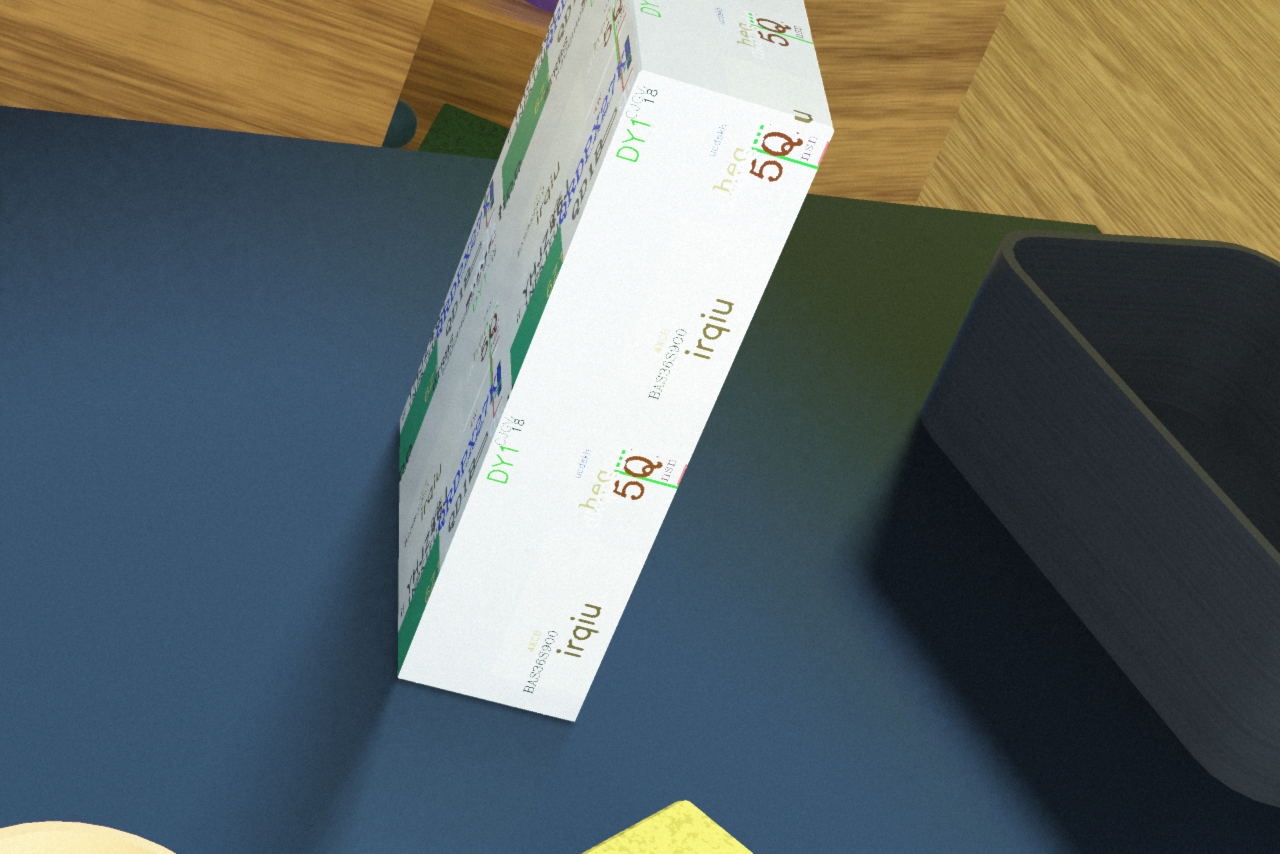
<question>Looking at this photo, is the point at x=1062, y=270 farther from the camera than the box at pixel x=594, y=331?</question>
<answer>Yes.</answer>
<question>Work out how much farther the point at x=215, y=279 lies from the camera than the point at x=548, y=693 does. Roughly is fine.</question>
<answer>0.15 m.</answer>
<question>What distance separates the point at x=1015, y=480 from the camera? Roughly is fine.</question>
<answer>1.19 m.</answer>
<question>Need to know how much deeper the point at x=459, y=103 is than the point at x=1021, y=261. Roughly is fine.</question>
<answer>1.43 m.</answer>
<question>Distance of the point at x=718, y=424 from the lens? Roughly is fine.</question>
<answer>1.18 m.</answer>
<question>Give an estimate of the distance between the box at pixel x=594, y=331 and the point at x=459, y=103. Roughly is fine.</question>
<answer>1.76 m.</answer>
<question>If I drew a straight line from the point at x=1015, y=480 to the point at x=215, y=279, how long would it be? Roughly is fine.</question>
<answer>0.30 m.</answer>
